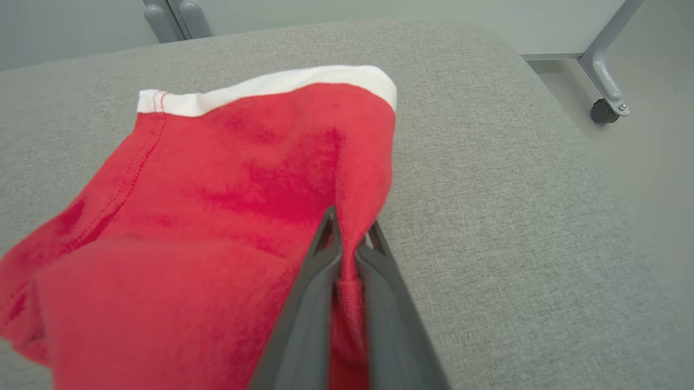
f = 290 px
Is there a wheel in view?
Yes, a small dark one.
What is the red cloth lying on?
The red cloth is lying on a grey tabletop.
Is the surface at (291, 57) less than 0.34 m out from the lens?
Yes.
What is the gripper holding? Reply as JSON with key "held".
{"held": "red cloth with a white edge"}
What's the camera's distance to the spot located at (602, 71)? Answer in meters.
0.790 m.
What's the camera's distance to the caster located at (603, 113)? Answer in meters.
0.731 m.
